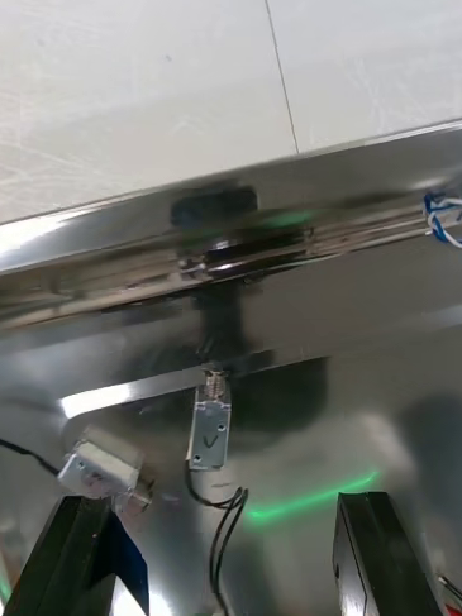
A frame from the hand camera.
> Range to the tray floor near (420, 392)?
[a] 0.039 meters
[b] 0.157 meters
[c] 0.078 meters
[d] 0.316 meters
b
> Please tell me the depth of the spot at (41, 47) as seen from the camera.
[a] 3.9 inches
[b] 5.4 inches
b
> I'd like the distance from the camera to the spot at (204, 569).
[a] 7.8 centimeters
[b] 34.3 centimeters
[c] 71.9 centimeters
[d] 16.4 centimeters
d
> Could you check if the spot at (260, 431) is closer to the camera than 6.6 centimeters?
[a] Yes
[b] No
b
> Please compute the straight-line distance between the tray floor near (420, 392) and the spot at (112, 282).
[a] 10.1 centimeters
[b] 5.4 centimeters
a
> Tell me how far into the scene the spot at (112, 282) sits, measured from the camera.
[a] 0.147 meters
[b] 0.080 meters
a
